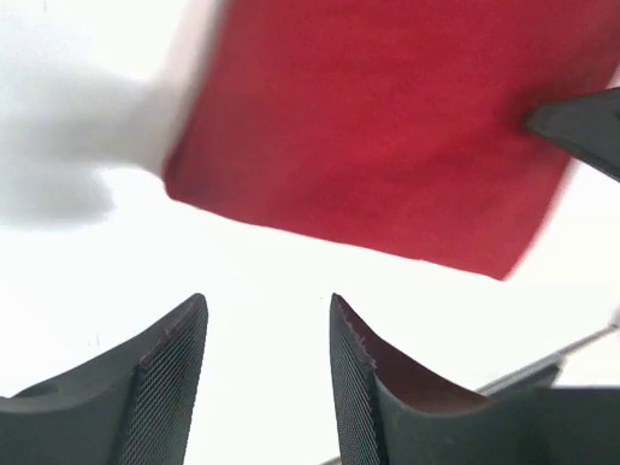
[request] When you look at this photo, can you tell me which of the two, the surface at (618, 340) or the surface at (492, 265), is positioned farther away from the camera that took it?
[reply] the surface at (618, 340)
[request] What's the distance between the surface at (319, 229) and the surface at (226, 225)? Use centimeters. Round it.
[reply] 5 centimeters
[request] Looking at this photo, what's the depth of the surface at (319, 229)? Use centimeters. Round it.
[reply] 22 centimeters
